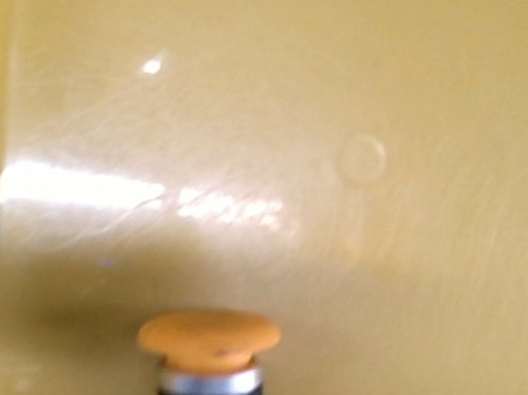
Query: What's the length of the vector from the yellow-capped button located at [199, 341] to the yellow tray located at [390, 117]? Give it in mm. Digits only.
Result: 94
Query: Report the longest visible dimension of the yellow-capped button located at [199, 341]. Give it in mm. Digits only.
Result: 43
